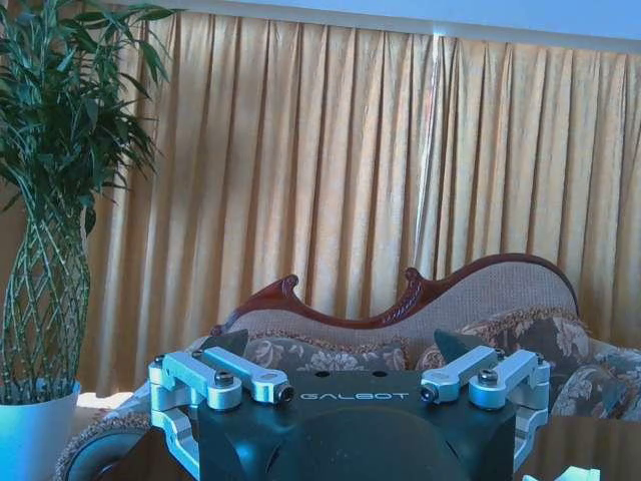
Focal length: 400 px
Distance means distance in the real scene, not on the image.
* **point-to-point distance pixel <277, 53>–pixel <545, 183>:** 1.81 m
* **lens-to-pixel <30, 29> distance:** 1.56 m
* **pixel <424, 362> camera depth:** 1.58 m
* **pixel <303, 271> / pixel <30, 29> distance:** 1.66 m
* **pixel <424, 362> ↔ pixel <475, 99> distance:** 1.68 m
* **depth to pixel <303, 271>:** 2.35 m
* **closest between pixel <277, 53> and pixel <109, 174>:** pixel <109, 174>
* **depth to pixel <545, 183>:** 2.42 m
